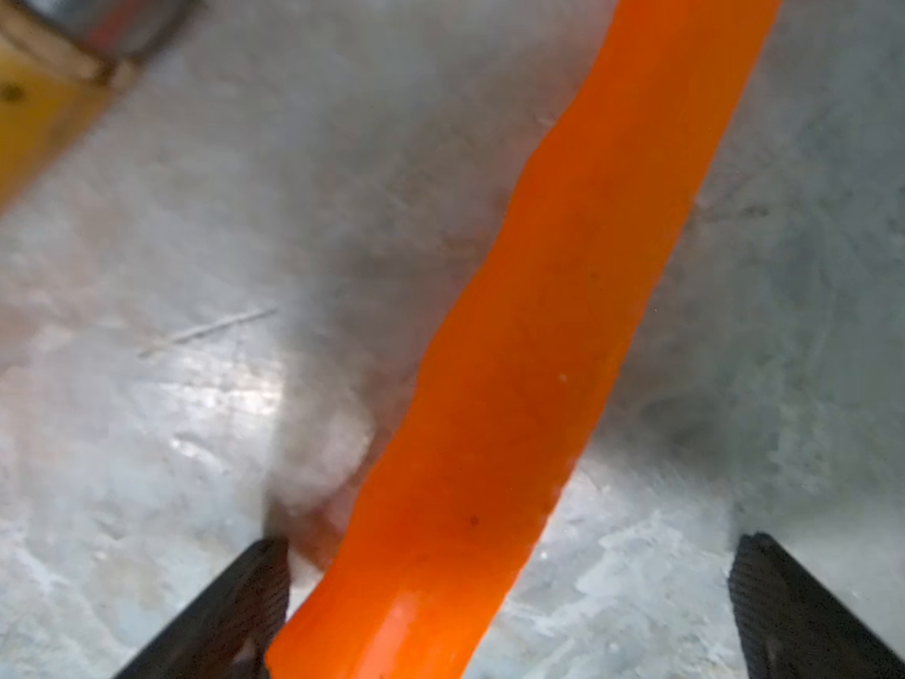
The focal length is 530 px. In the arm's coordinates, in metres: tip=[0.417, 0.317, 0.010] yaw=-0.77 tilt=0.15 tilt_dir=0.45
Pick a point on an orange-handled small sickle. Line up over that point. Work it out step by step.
Orange-handled small sickle: at (369, 657)
Spot straight below the gripper: (504, 565)
Offset right in the picture ≈ -0.019 m
Offset up in the picture ≈ 0.005 m, ignoring height (the point only appears below the landing spot because of the viewpoint)
Picture right, in the arm's axes = (cos(yaw), sin(yaw)) = (cos(-0.77), sin(-0.77)) = (0.718, -0.696)
Picture up, in the arm's axes = (-sin(yaw), cos(yaw)) = (0.696, 0.718)
Move = offset right × picture right + offset up × picture up = -0.019 × (0.718, -0.696) + 0.005 × (0.696, 0.718) = (-0.010, 0.017) m
Goal = tip + move = (0.417, 0.317) + (-0.010, 0.017) = (0.407, 0.334) m
Distance to move = √((-0.010)² + 0.017²) = 0.01972 m
Lined up before moving (within 0.02 m)? 0.01972 < 0.02, so yes
